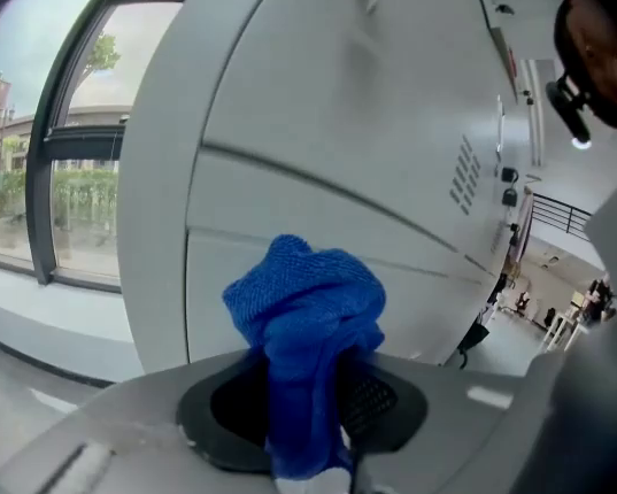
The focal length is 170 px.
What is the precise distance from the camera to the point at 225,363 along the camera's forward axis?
0.216 ft

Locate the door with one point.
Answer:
(323,120)

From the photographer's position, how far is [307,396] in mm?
74

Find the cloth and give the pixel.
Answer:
(306, 303)

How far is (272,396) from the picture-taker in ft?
0.24

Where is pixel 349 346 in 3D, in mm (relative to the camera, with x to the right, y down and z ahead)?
(23, 54, 85)

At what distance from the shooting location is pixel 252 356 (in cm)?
7.5

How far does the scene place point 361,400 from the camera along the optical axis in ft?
0.21

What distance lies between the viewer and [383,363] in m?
0.07

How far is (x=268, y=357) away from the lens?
77 millimetres

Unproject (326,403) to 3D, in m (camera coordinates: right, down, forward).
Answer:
(0.012, 0.085, 0.074)

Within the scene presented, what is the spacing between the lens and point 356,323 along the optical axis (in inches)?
3.29

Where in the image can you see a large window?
[36, 188]
